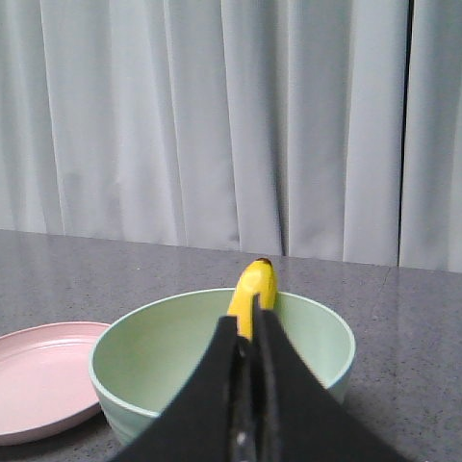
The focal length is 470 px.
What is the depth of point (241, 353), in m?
0.093
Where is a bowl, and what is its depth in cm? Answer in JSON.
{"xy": [144, 356], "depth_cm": 41.6}
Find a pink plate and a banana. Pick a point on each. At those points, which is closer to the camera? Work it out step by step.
Pink plate: at (18, 389), depth ≈ 47.8 cm
Banana: at (258, 278), depth ≈ 42.5 cm
Depths: 42.5 < 47.8
Closer: banana
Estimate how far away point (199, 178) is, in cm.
89.2
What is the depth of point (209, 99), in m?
0.843
